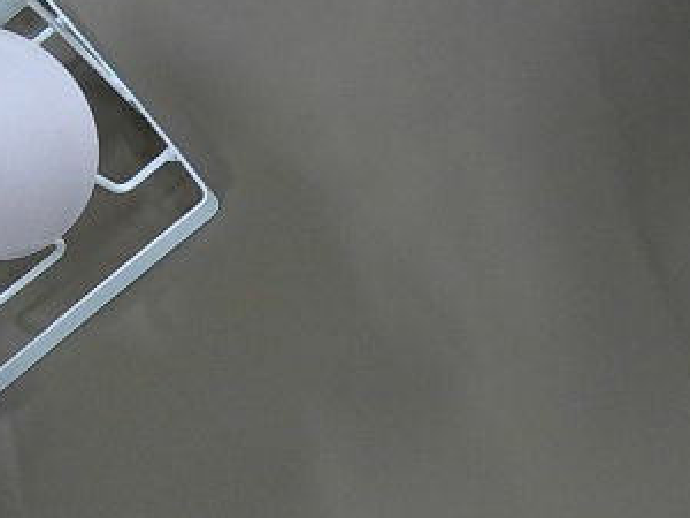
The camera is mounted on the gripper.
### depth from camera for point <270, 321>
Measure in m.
Close to 0.417m.

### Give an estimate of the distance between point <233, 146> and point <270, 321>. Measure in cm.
Estimated: 7.4cm.

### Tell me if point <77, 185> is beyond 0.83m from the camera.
no

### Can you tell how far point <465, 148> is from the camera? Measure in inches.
About 16.5in from the camera.

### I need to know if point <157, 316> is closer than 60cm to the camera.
yes

